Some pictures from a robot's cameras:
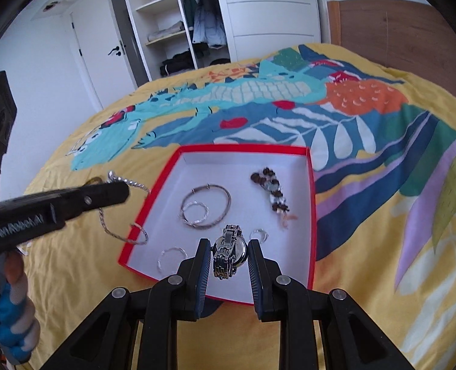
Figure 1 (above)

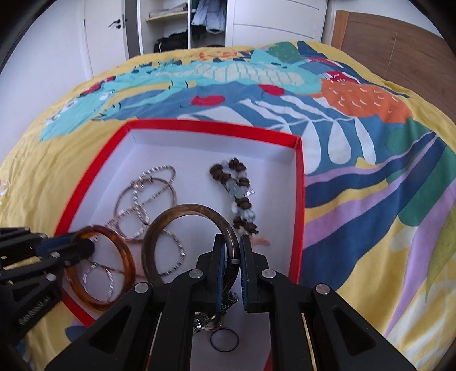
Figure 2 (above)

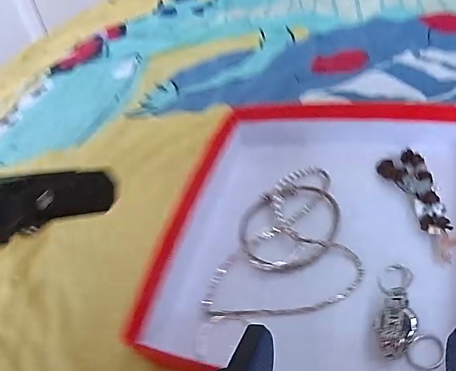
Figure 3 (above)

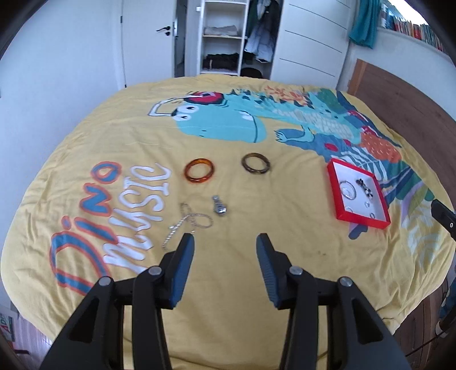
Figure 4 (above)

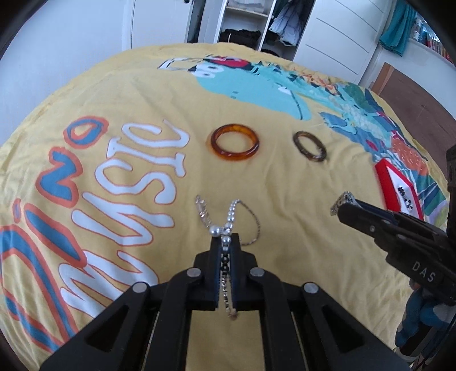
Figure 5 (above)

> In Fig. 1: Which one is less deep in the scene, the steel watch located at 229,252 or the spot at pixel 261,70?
It looks like the steel watch located at 229,252 is nearer.
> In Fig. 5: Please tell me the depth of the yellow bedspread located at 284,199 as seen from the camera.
8.8in or so.
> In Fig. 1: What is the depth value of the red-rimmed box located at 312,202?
Roughly 7.5in.
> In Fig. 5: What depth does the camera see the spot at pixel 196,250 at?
Depth: 6.3in.
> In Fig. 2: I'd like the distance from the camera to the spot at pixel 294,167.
6.2in, roughly.
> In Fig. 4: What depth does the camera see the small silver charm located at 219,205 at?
Close to 15.0in.
